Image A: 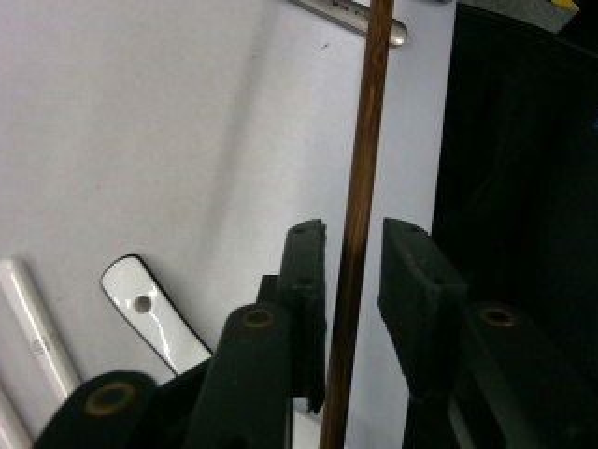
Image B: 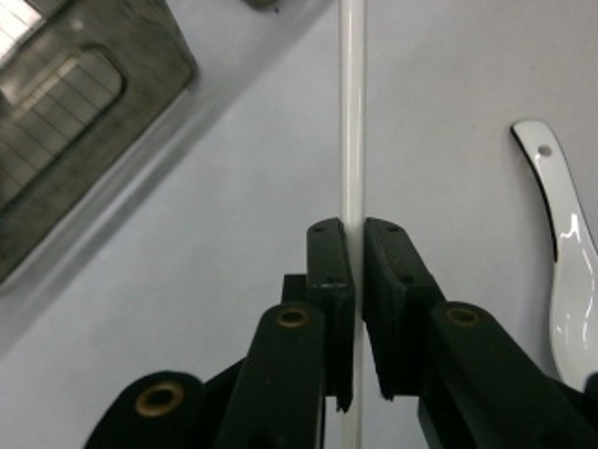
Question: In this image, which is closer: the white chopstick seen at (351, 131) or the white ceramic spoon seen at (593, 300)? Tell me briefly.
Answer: Looks like the white chopstick.

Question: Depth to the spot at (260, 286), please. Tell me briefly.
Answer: Roughly 0.182 m from the viewpoint.

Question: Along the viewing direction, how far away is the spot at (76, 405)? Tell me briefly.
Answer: 0.178 m, roughly.

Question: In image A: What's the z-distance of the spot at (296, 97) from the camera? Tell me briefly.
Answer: Its depth is about 0.174 m.

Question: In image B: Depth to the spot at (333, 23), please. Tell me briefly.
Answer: I'd say 0.206 m.

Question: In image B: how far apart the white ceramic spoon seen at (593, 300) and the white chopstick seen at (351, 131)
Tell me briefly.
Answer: 0.143 m or so.

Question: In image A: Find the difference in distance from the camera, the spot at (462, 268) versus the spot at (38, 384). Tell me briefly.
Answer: 0.083 m, approximately.

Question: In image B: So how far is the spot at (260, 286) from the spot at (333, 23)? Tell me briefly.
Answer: ~0.138 m

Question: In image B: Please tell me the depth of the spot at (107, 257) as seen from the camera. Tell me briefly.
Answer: That's 0.190 m.

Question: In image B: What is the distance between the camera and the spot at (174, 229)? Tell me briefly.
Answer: It's roughly 0.191 m from the lens.

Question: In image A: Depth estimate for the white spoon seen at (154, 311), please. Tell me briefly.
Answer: It's 0.145 m away.

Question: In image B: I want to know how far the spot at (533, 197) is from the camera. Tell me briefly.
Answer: 0.180 m from the camera.

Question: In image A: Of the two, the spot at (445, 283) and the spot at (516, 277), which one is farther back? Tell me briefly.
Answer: The spot at (516, 277) is farther.

